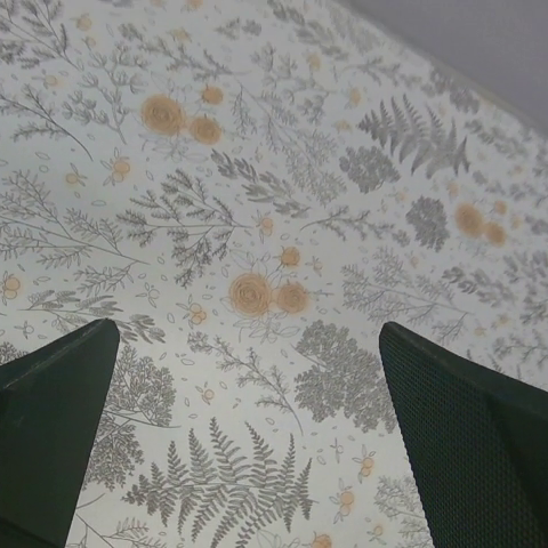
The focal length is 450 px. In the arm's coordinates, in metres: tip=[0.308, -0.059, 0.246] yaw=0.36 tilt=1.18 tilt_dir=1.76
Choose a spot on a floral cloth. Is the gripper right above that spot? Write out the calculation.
Floral cloth: at (249, 182)
Spot straight below the gripper: (137, 371)
Gap right in the picture: about 0.090 m
Gap up in the picture: about 0.177 m
Picture right, in the arm's axes = (cos(yaw), sin(yaw)) = (cos(0.36), sin(0.36)) = (0.936, 0.352)
Picture up, in the arm's axes = (-sin(yaw), cos(yaw)) = (-0.352, 0.936)
Move = gap right * picture right + gap up * picture up = 0.090 * (0.936, 0.352) + 0.177 * (-0.352, 0.936) = (0.022, 0.197) m
New position = tip + move = (0.308, -0.059) + (0.022, 0.197) = (0.330, 0.138) m
Length of the move = sqrt(0.022^2 + 0.197^2) = 0.198 m
Lined up (within 0.02 m)? 0.198 >= 0.02, so no
